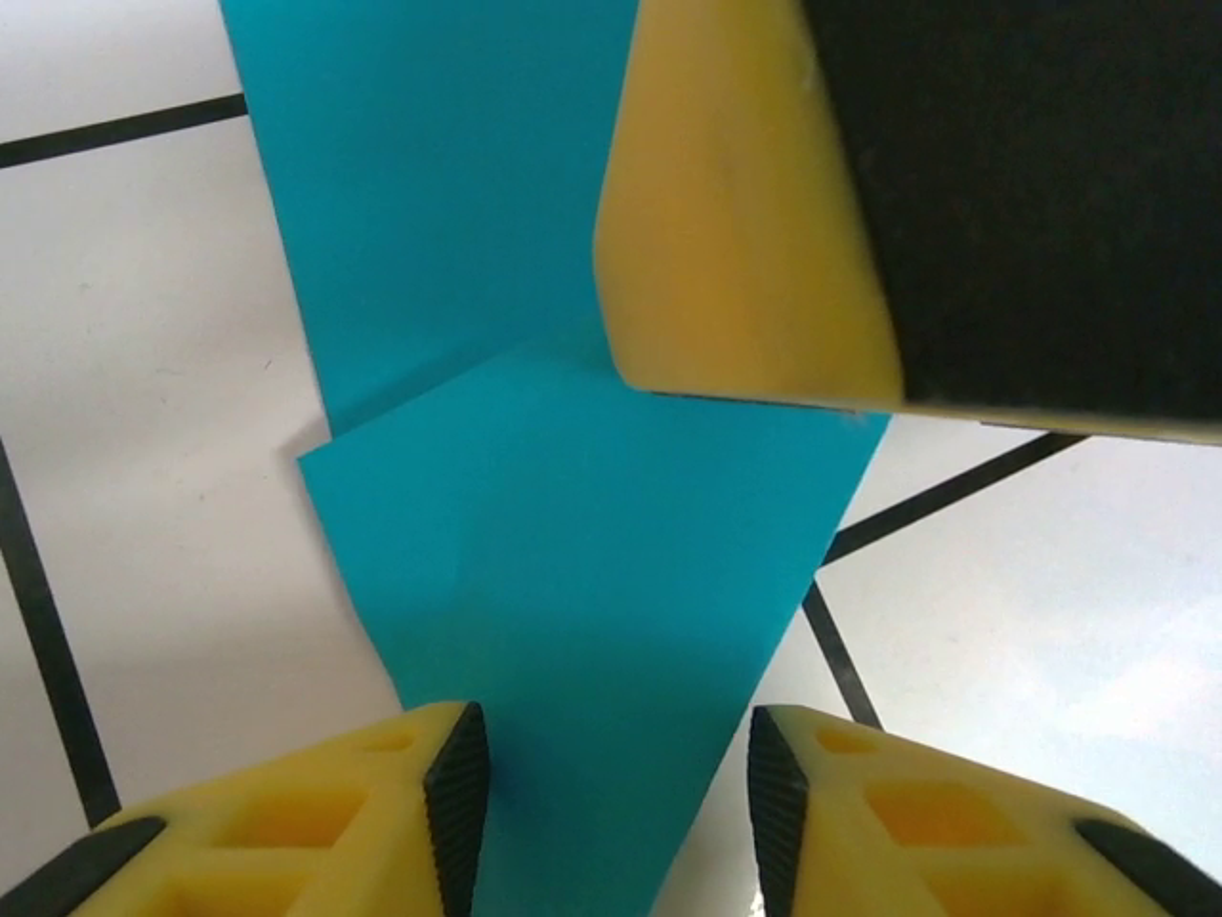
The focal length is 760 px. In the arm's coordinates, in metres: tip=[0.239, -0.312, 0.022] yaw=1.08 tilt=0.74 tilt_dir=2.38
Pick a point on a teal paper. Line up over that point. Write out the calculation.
Teal paper: pixel (575, 553)
Going straight down, the gripper lands at: (595, 728)
Gap right in the picture ≈ -0.003 m
Gap up in the picture ≈ 0.025 m
Picture right, in the arm's axes = (cos(yaw), sin(yaw)) = (cos(1.08), sin(1.08)) = (0.471, 0.882)
Picture up, in the arm's axes = (-sin(yaw), cos(yaw)) = (-0.882, 0.471)
Move = gap right × picture right + gap up × picture up = -0.003 × (0.471, 0.882) + 0.025 × (-0.882, 0.471) = (-0.023, 0.009) m
Target = tip + move = (0.239, -0.312) + (-0.023, 0.009) = (0.216, -0.303) m
Distance to move = √((-0.023)² + 0.009²) = 0.025 m
Already lined up (within 0.02 m)? 0.025 ≥ 0.02, so no
